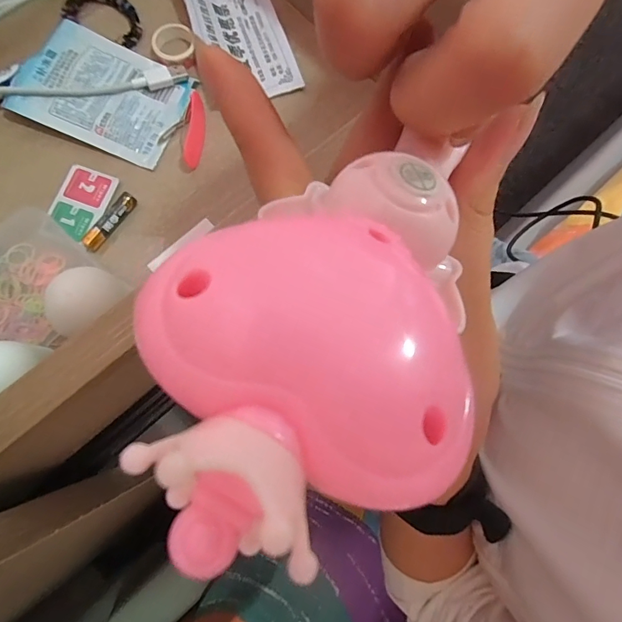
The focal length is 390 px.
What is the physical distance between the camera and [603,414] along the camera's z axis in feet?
0.52

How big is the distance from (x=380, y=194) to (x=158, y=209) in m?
0.23

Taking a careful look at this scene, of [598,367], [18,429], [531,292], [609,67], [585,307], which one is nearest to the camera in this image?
[18,429]

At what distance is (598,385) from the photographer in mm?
167

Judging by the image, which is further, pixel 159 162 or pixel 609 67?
pixel 609 67

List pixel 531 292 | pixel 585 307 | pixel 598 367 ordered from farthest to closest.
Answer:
1. pixel 531 292
2. pixel 585 307
3. pixel 598 367

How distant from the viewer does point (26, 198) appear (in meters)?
0.26

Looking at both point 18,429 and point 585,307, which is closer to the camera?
point 18,429

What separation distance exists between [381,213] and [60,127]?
0.28 metres

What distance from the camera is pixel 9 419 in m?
0.15

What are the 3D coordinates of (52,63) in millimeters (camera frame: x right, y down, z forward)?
(-174, -167, 266)

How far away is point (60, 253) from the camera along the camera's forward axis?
246mm

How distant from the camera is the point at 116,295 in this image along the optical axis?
0.18 metres

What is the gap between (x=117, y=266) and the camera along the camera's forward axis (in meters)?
0.25

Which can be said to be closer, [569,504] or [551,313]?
[569,504]

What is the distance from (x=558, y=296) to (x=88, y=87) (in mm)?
332

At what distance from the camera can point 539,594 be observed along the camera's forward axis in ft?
0.53

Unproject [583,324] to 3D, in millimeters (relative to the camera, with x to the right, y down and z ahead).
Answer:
(143, 7, 207)

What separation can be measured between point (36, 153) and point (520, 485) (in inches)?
13.75

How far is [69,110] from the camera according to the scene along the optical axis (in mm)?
264

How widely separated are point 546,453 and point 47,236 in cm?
30.3

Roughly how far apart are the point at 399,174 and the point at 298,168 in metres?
0.03

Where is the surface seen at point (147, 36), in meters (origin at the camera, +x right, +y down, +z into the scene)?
(-0.120, -0.200, 0.289)
